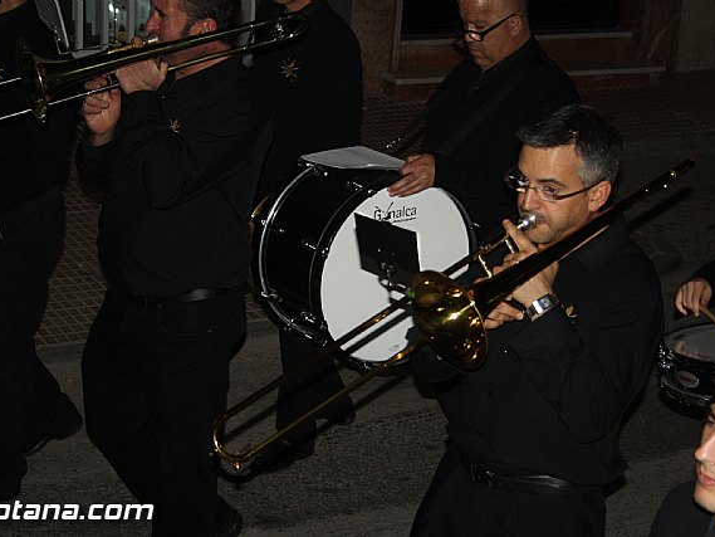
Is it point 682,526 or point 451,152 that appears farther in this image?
point 451,152

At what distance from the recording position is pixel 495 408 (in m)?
3.74

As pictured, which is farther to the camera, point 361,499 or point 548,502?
point 361,499

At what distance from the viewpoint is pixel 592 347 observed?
3.60 m

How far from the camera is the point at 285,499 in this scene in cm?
565

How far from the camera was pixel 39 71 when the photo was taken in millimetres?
4552

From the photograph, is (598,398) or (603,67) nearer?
(598,398)

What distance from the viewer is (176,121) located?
4.61m

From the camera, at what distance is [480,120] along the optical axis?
5480mm

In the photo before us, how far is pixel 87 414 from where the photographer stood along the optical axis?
4856mm

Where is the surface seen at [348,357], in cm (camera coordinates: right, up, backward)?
(-4, -36, -531)

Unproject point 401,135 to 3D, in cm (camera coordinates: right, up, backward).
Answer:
(20, 60, -596)

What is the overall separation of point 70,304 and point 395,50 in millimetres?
5163

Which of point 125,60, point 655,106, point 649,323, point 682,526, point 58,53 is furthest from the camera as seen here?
point 655,106

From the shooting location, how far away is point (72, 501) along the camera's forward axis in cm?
555

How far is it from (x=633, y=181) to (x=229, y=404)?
4.72 m

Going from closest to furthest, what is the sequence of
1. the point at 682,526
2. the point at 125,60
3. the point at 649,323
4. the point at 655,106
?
the point at 682,526, the point at 649,323, the point at 125,60, the point at 655,106

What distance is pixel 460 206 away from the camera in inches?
212

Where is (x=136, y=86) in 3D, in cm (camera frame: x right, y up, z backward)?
(-74, 61, -442)

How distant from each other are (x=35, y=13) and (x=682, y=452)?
3.61 meters

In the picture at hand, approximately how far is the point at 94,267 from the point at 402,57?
479 centimetres

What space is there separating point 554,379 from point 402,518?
2295 mm

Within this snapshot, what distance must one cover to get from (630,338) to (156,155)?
1691 mm
